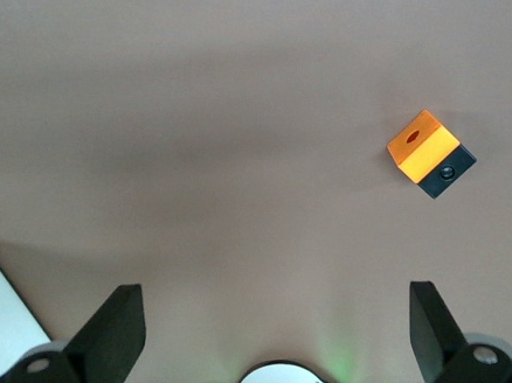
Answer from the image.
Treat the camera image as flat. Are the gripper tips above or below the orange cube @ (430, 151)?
below
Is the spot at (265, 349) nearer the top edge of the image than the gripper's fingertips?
no
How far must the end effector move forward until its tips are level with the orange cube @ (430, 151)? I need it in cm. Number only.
36.4
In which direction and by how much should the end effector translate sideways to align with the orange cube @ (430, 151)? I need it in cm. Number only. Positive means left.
-15.9
